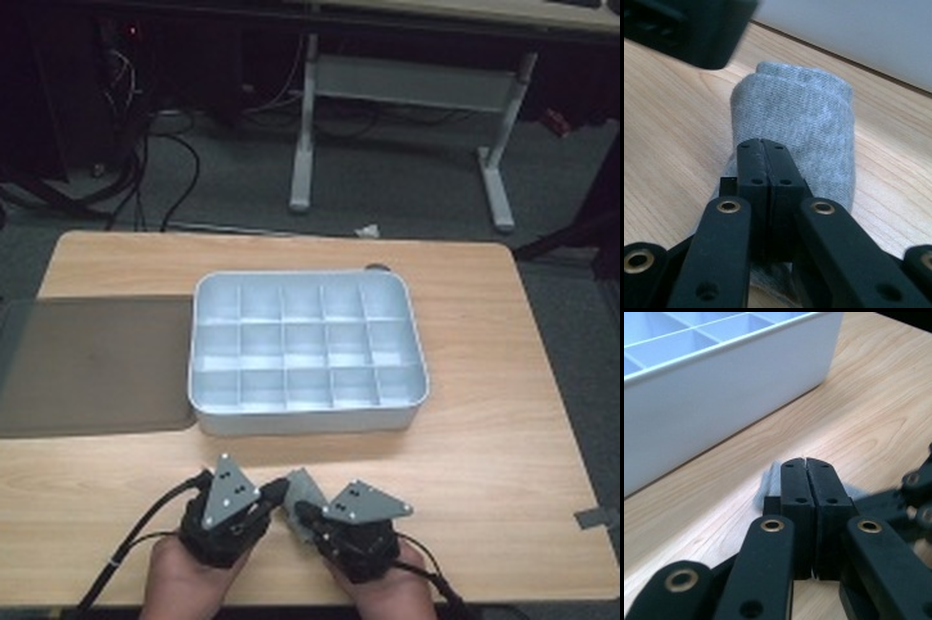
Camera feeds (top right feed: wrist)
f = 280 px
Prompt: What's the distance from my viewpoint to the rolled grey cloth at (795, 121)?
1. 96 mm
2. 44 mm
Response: 1. 96 mm

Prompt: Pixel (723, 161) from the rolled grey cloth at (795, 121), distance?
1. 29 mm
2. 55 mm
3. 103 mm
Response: 2. 55 mm

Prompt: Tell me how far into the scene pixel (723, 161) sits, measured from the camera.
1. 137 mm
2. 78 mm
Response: 1. 137 mm

